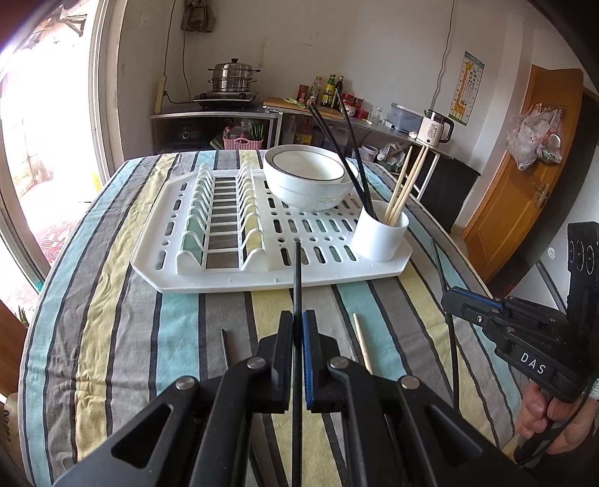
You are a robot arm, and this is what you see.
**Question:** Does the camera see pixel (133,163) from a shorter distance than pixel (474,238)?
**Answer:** yes

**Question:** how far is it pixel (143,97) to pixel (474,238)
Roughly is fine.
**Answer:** 2640 millimeters

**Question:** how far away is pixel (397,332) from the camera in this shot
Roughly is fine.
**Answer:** 244 millimeters

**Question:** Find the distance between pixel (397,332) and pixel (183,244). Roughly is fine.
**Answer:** 268 millimeters

